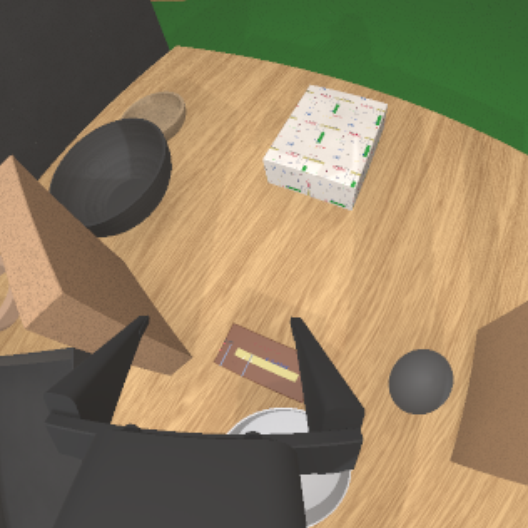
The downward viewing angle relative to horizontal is 66°.
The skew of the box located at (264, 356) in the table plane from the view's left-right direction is 25°.
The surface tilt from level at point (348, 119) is 0°.
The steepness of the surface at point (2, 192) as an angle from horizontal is 0°.
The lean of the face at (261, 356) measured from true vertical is 90°.
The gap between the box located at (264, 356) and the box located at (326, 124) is 164 millimetres.
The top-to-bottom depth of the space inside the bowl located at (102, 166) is 69 millimetres.
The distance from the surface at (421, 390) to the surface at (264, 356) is 132 millimetres.
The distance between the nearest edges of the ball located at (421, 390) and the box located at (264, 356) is 60 millimetres.
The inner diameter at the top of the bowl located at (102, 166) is 152 millimetres.
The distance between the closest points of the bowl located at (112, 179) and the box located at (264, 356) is 148 millimetres.
